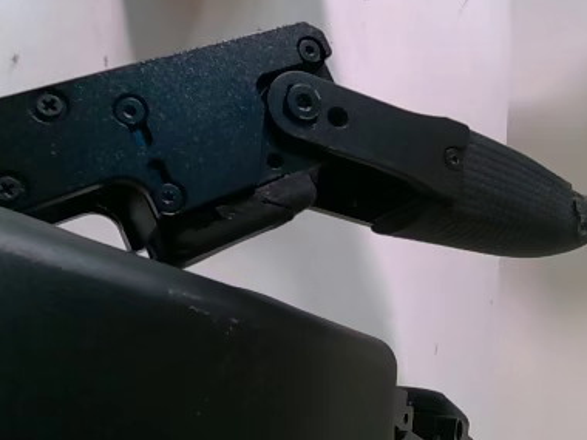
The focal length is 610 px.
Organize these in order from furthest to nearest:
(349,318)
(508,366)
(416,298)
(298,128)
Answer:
(508,366), (416,298), (349,318), (298,128)

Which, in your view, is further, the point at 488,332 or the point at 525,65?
the point at 525,65

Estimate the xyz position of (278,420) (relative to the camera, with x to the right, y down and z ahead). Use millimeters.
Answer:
(-2, 24, 75)

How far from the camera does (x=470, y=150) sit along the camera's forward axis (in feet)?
0.317

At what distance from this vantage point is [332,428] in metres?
0.082

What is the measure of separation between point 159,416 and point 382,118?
5.3 centimetres

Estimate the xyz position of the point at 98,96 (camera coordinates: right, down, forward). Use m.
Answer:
(-0.025, -0.016, 0.081)

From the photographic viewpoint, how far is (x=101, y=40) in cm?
18.9

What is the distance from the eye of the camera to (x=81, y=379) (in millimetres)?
60

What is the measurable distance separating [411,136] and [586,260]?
79.1cm

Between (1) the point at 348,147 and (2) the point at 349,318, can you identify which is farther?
(2) the point at 349,318

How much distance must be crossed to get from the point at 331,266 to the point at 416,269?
0.401 ft

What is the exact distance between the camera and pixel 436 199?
9.3 centimetres

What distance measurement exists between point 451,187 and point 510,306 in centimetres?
78.8

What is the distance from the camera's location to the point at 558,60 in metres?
0.877

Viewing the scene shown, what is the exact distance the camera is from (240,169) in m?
0.087

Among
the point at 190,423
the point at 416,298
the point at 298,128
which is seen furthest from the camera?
the point at 416,298

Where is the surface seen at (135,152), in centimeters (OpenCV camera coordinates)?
(-2.1, -0.9, 8.2)

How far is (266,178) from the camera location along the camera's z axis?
89 millimetres

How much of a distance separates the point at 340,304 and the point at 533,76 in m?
0.711

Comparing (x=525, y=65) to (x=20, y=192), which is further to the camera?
(x=525, y=65)

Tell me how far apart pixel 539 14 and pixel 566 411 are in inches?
23.16

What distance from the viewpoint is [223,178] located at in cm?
8.6
